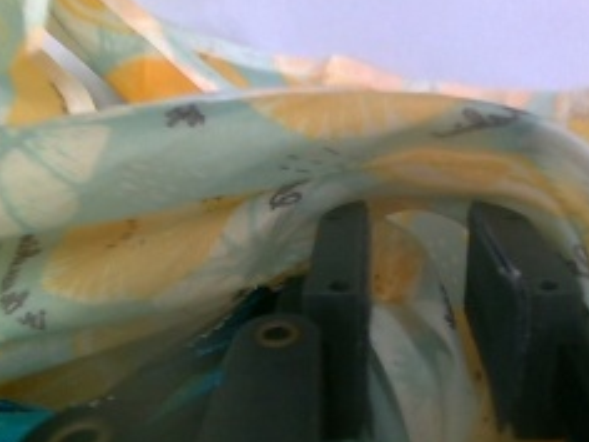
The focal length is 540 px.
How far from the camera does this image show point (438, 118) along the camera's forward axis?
0.088m

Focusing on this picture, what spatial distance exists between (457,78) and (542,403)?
0.109 meters

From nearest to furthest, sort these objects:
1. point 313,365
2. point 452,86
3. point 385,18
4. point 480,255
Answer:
1. point 313,365
2. point 480,255
3. point 452,86
4. point 385,18

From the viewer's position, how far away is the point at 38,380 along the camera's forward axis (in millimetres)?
120

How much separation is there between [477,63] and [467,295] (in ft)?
0.299

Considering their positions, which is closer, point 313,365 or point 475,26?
point 313,365

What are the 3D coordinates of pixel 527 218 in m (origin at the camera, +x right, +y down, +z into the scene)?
(0.045, 0.000, 0.099)

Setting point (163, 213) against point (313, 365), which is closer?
point (313, 365)

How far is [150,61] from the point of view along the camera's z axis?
0.128 meters

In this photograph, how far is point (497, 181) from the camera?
97 mm

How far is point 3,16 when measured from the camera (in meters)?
0.118

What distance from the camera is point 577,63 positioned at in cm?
14.8

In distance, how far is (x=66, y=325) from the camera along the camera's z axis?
105 mm

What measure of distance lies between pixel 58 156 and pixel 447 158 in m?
0.067

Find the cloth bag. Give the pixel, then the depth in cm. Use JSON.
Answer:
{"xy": [153, 203], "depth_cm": 10.0}

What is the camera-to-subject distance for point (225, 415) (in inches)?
2.27

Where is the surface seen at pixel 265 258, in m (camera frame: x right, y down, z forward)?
(-0.005, 0.007, 0.108)
